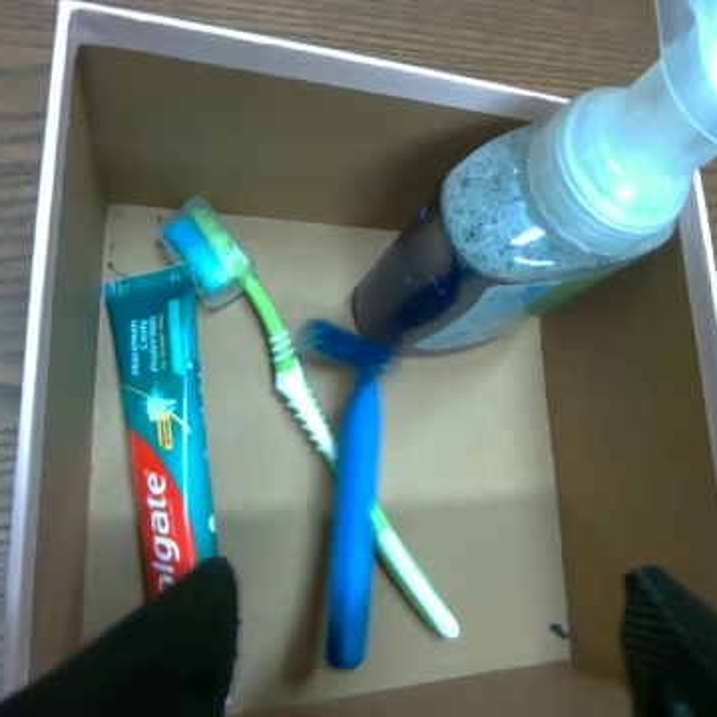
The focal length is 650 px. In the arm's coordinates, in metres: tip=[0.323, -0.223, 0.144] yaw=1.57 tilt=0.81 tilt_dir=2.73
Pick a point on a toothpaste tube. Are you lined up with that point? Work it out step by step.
Toothpaste tube: pixel (152, 297)
Where the gripper would land if lowered straight down: (270, 558)
Gap right in the picture: about -0.048 m
Gap up in the picture: about 0.088 m
Picture right, in the arm's axes = (cos(yaw), sin(yaw)) = (cos(1.57), sin(1.57)) = (0.001, 1.000)
Picture up, in the arm's axes = (-sin(yaw), cos(yaw)) = (-1.000, 0.001)
Move = gap right * picture right + gap up * picture up = -0.048 * (0.001, 1.000) + 0.088 * (-1.000, 0.001) = (-0.088, -0.048) m
New position = tip + move = (0.323, -0.223) + (-0.088, -0.048) = (0.235, -0.271) m
Distance to move = sqrt((-0.088)^2 + (-0.048)^2) = 0.100 m
Lined up (within 0.02 m)? 0.100 >= 0.02, so no
